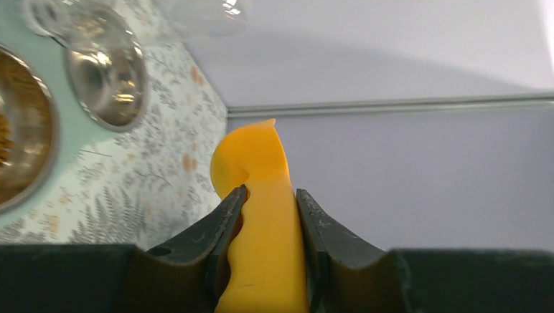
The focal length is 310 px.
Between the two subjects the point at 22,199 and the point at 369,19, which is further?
the point at 369,19

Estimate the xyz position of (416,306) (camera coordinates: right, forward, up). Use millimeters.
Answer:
(14, 31, -15)

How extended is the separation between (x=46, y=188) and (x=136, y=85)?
0.589 ft

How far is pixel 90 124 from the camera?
0.966 ft

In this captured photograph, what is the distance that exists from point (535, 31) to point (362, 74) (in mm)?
336

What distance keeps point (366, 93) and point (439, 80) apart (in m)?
0.180

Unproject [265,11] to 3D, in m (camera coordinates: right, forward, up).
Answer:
(-0.020, 0.552, 0.261)

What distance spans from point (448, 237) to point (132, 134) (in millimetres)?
773

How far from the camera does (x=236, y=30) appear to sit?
601 mm

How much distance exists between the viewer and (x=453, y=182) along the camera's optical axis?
822mm

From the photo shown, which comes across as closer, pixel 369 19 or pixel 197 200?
pixel 369 19

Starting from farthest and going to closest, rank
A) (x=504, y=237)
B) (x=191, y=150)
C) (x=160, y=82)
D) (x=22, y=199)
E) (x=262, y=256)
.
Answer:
1. (x=504, y=237)
2. (x=191, y=150)
3. (x=160, y=82)
4. (x=22, y=199)
5. (x=262, y=256)

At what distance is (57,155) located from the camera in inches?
10.13

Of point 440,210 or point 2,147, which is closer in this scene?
point 2,147

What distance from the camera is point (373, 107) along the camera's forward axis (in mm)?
891

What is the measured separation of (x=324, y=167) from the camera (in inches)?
34.68

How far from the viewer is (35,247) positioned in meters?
0.034

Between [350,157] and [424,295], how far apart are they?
0.868 meters

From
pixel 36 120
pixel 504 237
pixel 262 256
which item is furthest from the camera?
pixel 504 237

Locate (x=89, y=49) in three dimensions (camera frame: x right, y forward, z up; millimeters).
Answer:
(-188, 304, 107)

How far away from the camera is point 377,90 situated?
83.1 cm

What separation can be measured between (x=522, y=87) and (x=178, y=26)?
0.873 meters

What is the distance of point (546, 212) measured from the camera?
771mm
